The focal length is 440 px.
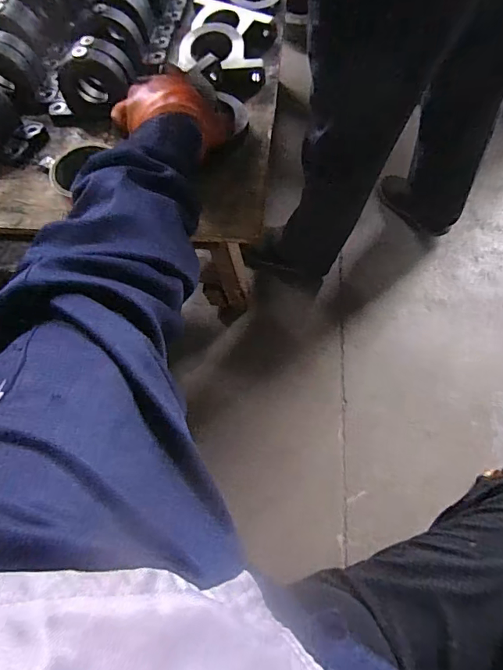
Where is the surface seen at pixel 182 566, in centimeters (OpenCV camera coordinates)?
(-2.8, 9.3, 18.4)

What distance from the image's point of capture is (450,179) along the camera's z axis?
3.397 feet

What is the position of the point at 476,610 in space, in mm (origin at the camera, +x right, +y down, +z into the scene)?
(194, 235, 397)

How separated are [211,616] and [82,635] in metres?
0.048

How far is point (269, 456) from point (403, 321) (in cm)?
41.5

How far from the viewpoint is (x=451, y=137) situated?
99.2 centimetres

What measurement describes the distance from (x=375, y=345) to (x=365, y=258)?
22.9 cm

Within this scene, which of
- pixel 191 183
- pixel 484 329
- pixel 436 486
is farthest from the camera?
pixel 484 329

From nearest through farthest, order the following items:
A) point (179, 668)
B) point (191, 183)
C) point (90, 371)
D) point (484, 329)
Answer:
1. point (179, 668)
2. point (90, 371)
3. point (191, 183)
4. point (484, 329)

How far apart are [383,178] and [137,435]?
1.011m

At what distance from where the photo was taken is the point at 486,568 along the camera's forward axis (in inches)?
15.89

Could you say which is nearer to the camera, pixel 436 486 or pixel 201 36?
pixel 201 36

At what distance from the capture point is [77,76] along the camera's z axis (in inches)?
23.73

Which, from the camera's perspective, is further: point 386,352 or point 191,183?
point 386,352

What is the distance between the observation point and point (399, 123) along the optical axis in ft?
3.224

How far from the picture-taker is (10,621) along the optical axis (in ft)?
0.404

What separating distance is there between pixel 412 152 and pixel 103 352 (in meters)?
1.020

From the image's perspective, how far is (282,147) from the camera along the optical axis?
917mm

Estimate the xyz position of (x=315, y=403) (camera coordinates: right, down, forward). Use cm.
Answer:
(13.9, 14.5, 97.3)

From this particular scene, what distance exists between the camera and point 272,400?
3.159 feet

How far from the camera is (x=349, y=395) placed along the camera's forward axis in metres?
0.974

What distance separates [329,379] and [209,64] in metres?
0.666

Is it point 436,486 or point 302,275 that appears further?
point 302,275
